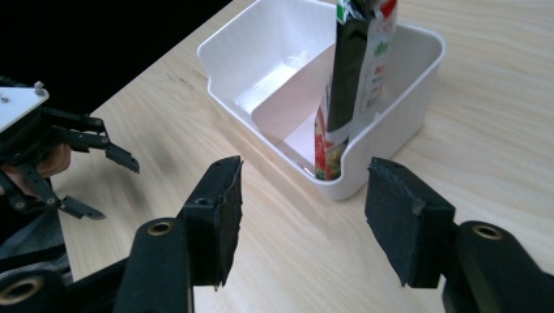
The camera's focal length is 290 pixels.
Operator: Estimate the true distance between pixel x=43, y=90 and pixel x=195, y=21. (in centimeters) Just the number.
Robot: 48.2
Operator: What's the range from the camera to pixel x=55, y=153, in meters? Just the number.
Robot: 0.314
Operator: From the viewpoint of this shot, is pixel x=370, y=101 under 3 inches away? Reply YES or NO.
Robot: NO
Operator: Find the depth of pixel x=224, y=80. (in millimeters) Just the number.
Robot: 364
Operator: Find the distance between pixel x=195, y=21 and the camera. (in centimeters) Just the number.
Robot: 66.6
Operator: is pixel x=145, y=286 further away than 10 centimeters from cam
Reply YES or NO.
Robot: NO
